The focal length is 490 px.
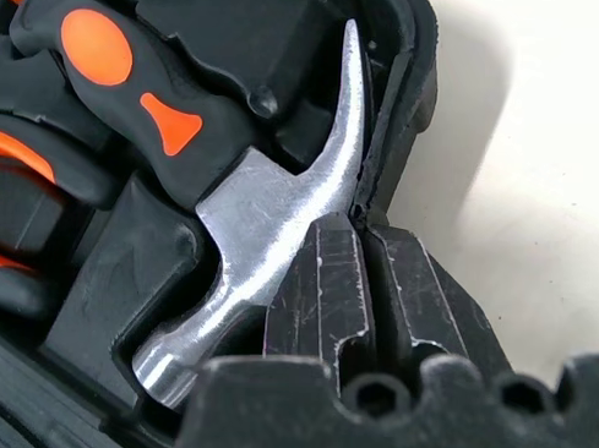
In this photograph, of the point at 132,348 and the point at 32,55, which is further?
the point at 32,55

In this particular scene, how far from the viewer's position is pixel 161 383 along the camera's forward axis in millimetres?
117

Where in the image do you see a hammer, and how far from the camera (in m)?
[261, 228], 0.107 m

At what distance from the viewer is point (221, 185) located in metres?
0.118

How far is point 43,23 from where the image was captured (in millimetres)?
157

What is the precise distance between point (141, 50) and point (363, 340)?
0.114 m

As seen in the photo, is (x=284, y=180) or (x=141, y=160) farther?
(x=141, y=160)

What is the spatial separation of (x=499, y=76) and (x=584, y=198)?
3.8 centimetres

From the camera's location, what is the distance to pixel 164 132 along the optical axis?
0.125 meters

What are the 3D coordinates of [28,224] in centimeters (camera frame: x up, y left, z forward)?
(0.0, 7.6, 13.9)

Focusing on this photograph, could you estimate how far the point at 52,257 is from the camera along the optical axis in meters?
0.142

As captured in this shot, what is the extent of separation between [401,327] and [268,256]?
46mm

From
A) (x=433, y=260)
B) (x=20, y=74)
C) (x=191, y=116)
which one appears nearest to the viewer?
(x=433, y=260)

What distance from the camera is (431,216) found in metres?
0.123

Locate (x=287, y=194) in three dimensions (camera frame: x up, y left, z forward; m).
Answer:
(0.007, 0.003, 0.107)

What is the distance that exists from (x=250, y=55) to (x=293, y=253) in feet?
0.195

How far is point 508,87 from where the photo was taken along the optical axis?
12.2 cm

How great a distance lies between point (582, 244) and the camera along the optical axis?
10.8 cm
